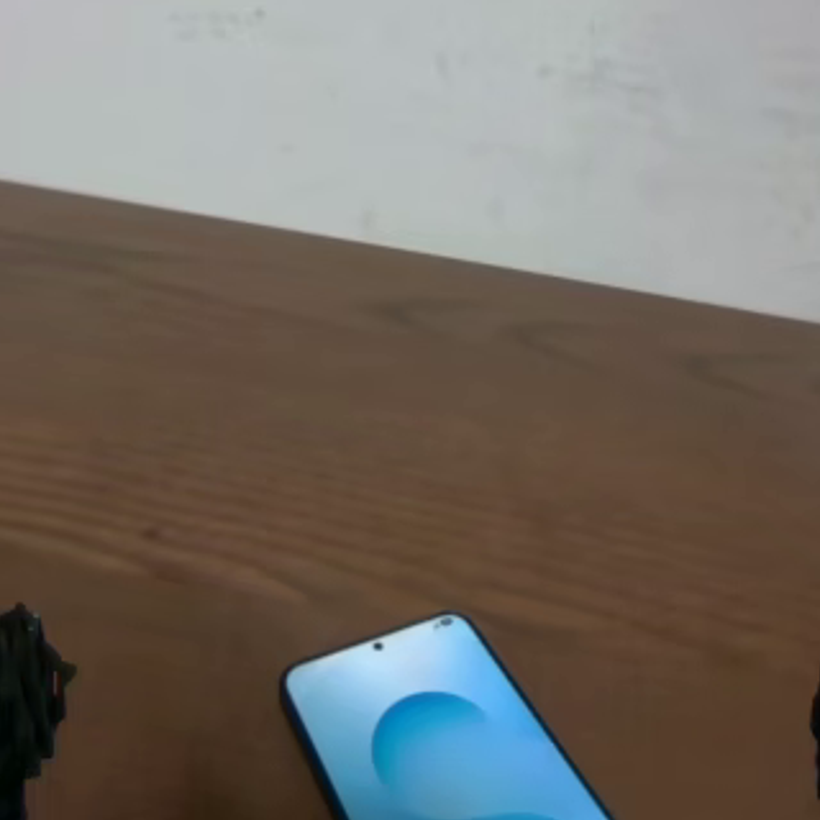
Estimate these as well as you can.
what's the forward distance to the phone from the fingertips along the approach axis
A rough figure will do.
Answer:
0.11 m.
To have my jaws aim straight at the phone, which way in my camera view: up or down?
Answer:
Down.
